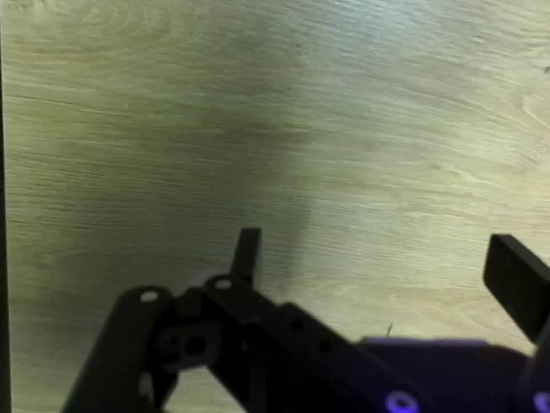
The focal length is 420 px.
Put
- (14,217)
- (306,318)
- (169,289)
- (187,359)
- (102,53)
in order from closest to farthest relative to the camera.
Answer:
1. (306,318)
2. (187,359)
3. (102,53)
4. (14,217)
5. (169,289)

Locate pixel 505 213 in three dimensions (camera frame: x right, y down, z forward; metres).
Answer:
(0.173, 0.005, 0.311)

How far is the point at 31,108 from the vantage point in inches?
9.75

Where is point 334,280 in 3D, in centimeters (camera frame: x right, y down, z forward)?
(4.5, 5.6, 31.7)

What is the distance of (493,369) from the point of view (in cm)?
8.6

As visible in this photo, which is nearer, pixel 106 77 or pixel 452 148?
pixel 106 77

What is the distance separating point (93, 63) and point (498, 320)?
358 millimetres

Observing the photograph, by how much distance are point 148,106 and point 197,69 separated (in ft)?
0.122

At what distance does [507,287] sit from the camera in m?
0.141

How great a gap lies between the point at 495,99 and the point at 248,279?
0.235m

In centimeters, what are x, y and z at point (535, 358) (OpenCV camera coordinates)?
(4.8, 2.8, 7.7)

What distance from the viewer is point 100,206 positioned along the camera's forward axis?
0.900ft

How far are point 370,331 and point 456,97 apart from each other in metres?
0.189

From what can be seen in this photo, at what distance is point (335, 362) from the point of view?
0.079m

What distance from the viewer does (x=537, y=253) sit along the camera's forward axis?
12.91 inches

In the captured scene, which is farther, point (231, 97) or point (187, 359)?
point (231, 97)

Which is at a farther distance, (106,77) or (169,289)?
(169,289)

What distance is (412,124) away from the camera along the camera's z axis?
0.276 m

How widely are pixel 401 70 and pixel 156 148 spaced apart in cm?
16.1

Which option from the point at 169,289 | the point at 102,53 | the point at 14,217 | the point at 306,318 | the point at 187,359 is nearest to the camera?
the point at 306,318

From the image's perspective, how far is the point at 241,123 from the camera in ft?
0.865

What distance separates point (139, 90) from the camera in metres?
0.250

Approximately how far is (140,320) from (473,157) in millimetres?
263
